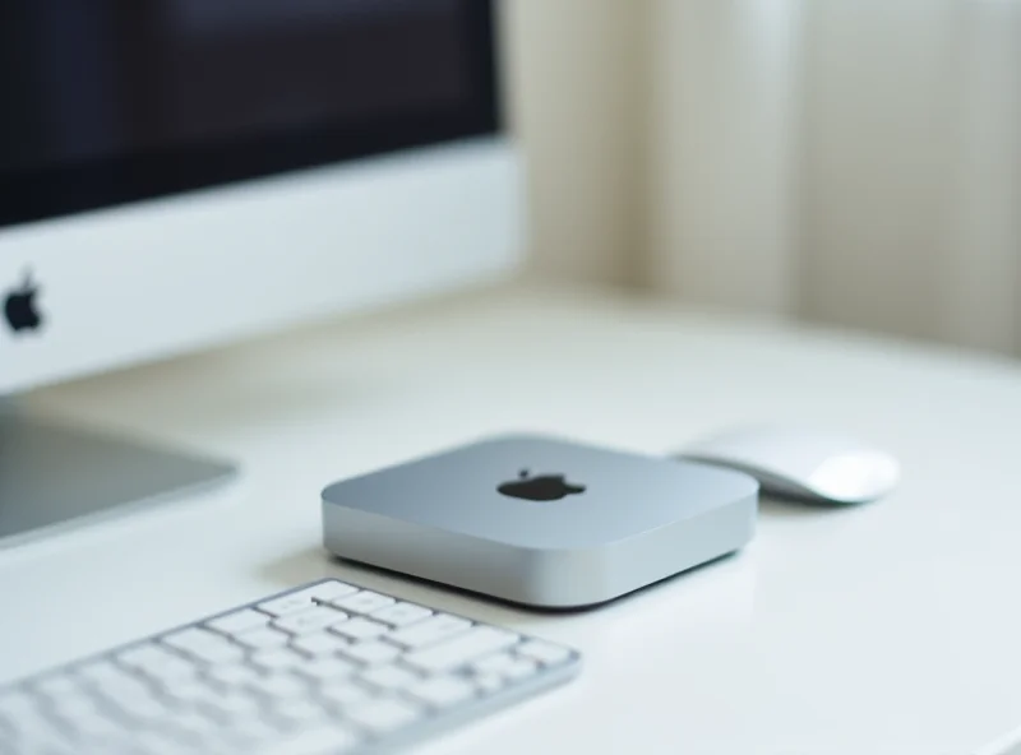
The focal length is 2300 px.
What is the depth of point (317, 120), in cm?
134.5
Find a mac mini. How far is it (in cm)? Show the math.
Position in the image: (541, 519)
Edge pixels: (323, 519), (752, 519)
Apparent span = 752 - 323 = 429 px
Physical span ~ 19.9 cm
Depth = focal length * physical span / apparent span = 2300 * 19.9 / 429 = 106.7 cm
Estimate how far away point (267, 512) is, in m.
1.185
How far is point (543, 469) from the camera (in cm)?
113.4
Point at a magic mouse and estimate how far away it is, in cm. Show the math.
Position in the image: (802, 462)
Edge pixels: (684, 449), (899, 477)
Apparent span = sqrt((899 - 684)**2 + (477 - 449)**2) = 217 px
Physical span ~ 11.1 cm
Depth = focal length * physical span / apparent span = 2300 * 11.1 / 217 = 117.6 cm
